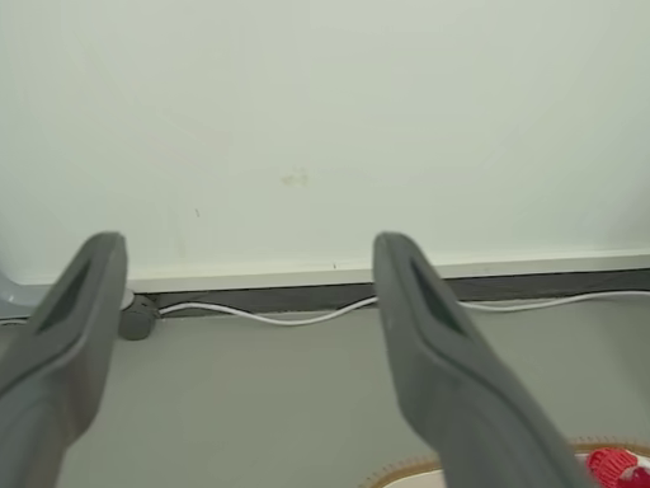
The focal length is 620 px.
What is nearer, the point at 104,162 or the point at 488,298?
the point at 104,162

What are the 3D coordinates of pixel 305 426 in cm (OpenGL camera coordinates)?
(-2.2, -19.0, -65.5)

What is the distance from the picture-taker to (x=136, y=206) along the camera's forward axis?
27.50 inches

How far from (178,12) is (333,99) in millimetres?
186

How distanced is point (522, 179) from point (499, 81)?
129 mm

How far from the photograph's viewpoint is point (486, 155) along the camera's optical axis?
0.732 m

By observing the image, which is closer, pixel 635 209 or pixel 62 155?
pixel 62 155

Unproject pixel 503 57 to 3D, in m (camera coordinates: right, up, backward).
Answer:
(0.182, 0.193, -0.667)

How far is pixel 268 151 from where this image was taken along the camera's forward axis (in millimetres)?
686

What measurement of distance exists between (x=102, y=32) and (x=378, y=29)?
0.277 m

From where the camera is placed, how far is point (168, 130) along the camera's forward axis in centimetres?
65.2

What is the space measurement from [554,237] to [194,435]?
0.493 metres

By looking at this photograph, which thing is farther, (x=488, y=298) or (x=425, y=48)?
(x=488, y=298)

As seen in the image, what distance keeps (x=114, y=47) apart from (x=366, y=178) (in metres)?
0.313

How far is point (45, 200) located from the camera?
26.54 inches

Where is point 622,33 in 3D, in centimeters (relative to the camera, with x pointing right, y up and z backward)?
(30.2, 21.6, -67.3)

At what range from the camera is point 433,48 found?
650 millimetres

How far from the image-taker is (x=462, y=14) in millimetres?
634

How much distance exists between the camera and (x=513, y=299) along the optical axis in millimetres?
830

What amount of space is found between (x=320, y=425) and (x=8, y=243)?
0.420 m

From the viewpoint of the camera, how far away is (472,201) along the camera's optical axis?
0.763 m
